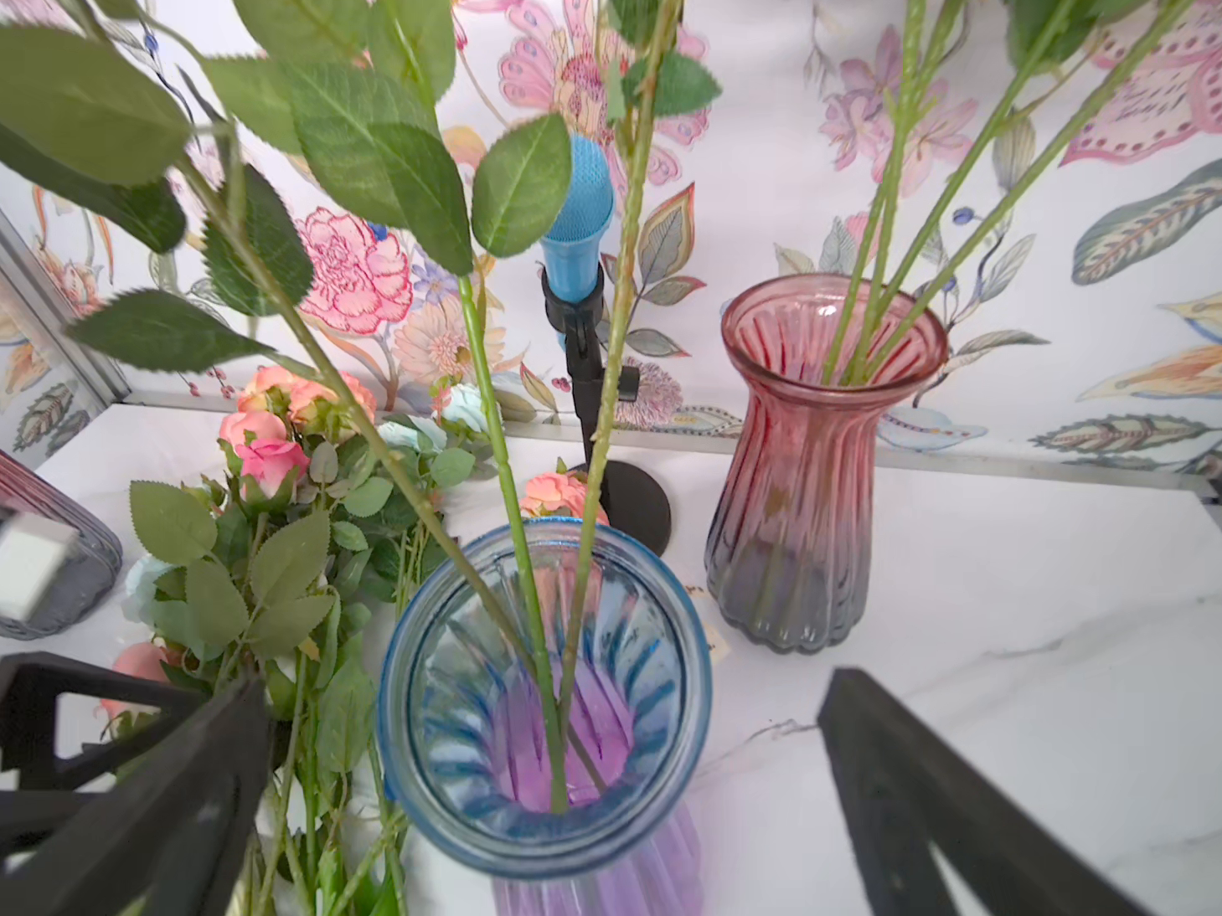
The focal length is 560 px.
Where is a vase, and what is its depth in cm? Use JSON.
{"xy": [602, 862], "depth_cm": 13.3}
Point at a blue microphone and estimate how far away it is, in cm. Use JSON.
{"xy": [574, 234], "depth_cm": 28.9}
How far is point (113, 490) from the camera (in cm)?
61.4
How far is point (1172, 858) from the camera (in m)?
0.277
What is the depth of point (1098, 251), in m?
0.375
